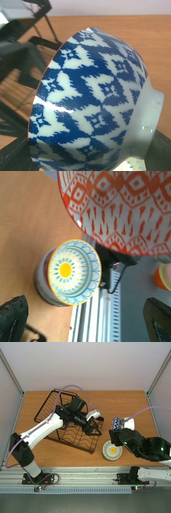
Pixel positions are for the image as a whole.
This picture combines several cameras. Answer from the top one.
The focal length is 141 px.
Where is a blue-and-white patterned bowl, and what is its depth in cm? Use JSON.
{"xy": [95, 103], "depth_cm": 6.3}
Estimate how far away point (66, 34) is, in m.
0.646
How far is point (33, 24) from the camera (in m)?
0.332
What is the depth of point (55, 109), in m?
0.063
